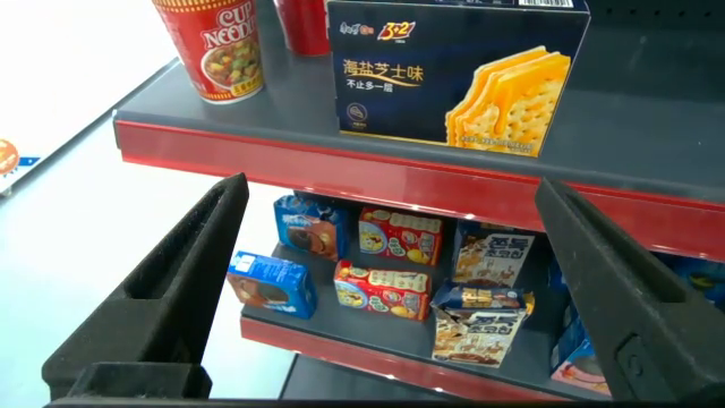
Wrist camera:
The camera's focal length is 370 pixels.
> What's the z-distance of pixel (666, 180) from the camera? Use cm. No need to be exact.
About 24 cm
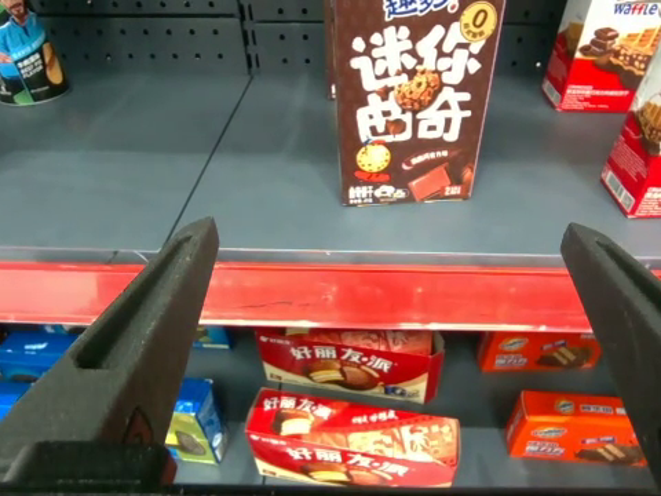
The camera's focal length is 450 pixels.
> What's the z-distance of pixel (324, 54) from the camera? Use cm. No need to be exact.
About 46 cm
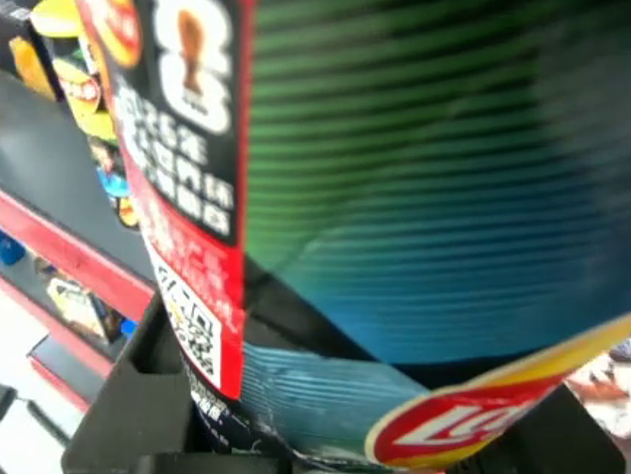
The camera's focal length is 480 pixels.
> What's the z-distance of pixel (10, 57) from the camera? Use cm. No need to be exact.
About 61 cm
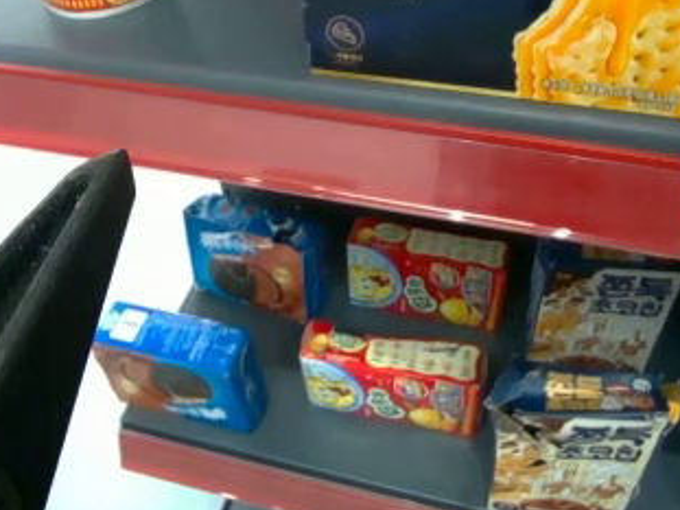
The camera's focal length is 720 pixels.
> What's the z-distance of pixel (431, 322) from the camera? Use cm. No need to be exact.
About 67 cm
